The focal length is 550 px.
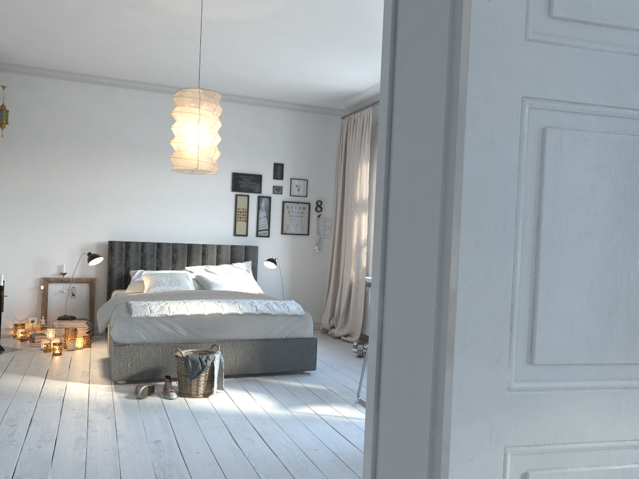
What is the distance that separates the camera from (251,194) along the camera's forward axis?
6.74 m

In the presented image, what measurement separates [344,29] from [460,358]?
3768mm

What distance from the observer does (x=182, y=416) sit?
11.6 ft

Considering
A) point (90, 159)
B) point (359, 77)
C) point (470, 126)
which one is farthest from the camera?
point (90, 159)

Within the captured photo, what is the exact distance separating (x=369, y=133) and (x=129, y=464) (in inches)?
171

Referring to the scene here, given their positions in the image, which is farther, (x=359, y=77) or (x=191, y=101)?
(x=359, y=77)

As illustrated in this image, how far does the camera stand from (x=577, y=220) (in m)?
1.16

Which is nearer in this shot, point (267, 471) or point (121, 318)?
point (267, 471)

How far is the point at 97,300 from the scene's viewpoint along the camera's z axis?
6128 millimetres

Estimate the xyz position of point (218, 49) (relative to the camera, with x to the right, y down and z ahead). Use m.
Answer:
(-0.90, -1.79, 4.94)

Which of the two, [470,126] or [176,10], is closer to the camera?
[470,126]

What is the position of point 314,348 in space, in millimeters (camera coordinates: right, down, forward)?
(-46, 853, 4748)

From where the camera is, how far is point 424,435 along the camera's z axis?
120 cm

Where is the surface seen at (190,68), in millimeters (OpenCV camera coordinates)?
(-1295, -1817, 5561)

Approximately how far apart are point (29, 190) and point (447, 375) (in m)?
5.83

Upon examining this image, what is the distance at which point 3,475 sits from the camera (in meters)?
2.60

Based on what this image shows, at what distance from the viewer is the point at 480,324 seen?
1118mm

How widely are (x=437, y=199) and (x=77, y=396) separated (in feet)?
11.5

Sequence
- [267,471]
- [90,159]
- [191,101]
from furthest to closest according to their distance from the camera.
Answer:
[90,159], [191,101], [267,471]

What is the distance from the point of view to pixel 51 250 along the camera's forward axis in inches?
234

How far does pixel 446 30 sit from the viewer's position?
1169 mm

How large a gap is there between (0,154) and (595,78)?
19.8 feet

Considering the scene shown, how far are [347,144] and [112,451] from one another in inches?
180
